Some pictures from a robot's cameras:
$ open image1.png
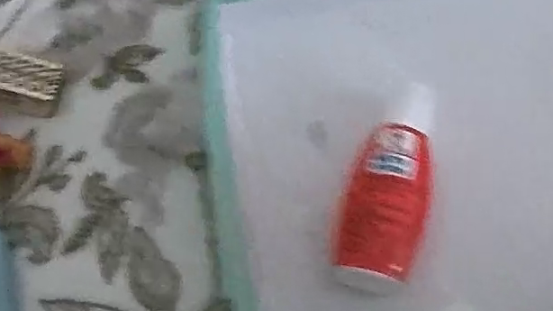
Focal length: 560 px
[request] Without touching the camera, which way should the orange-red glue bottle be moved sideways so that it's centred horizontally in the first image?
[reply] Left.
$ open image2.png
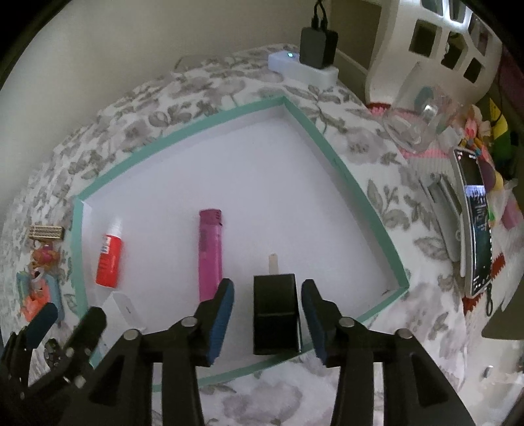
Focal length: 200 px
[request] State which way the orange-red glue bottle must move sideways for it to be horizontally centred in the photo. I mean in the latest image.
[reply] Right.
